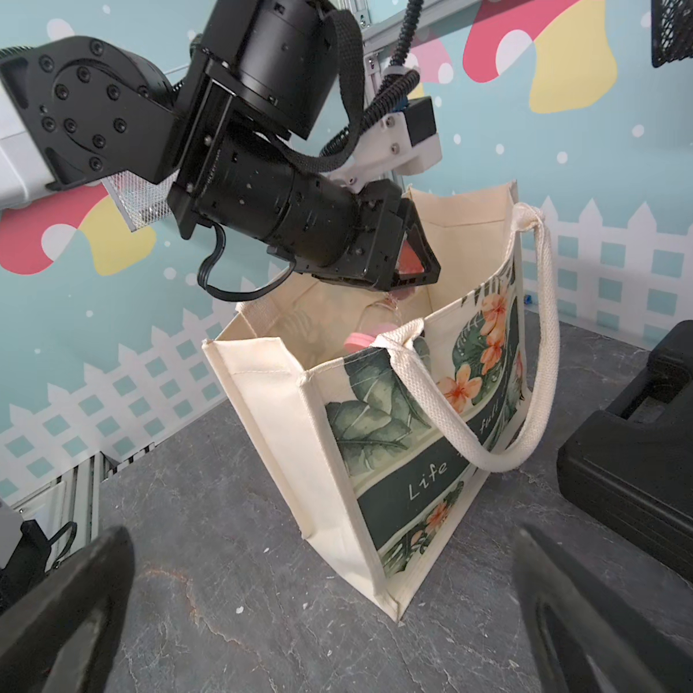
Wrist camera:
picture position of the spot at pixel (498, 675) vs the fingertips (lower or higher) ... lower
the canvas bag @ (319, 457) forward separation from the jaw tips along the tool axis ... 14 centimeters
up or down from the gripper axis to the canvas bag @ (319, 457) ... down
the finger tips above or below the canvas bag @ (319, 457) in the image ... below
